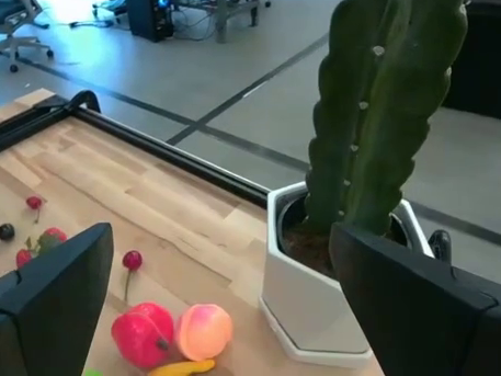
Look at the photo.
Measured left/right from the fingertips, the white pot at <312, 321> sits 9 cm to the right.
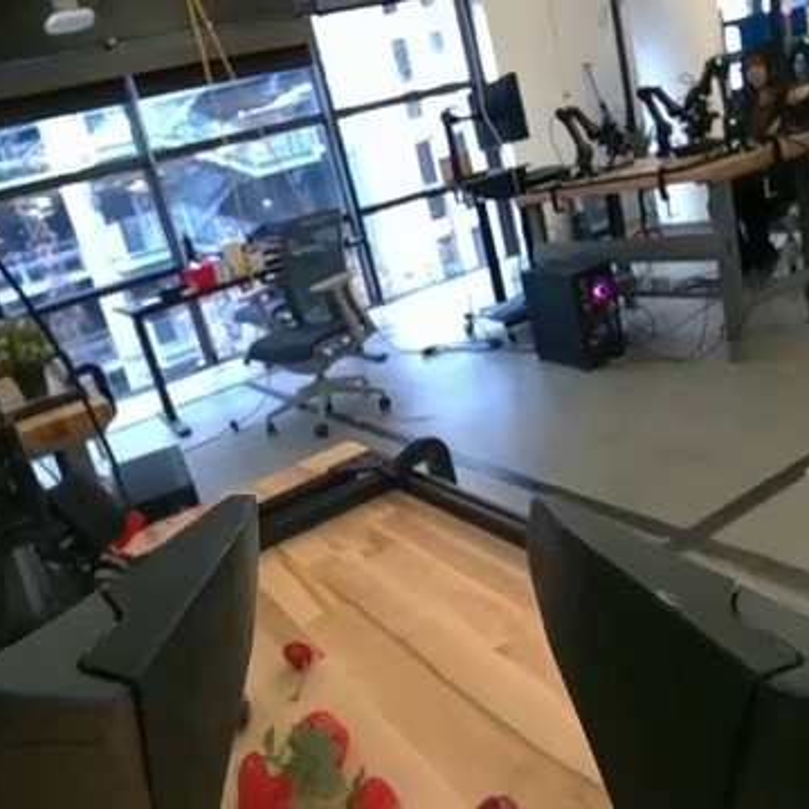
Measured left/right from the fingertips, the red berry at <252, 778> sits 6 cm to the left.
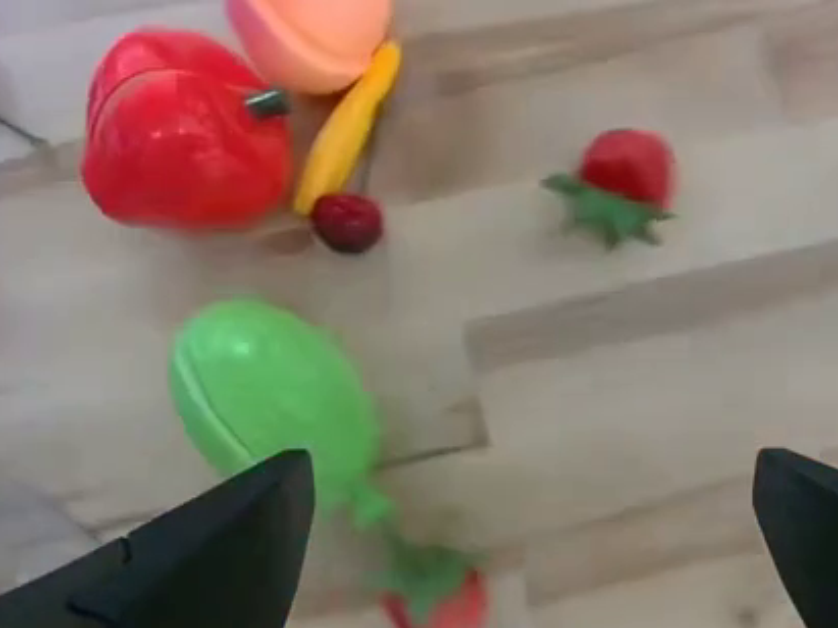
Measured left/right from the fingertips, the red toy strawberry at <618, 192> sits 3 cm to the right.
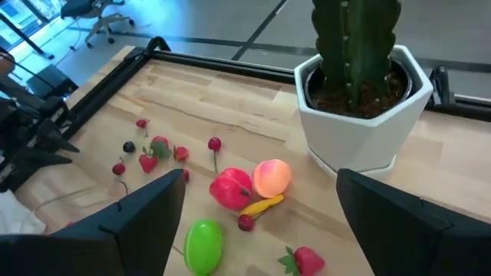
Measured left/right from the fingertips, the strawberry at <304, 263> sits 6 cm to the right.
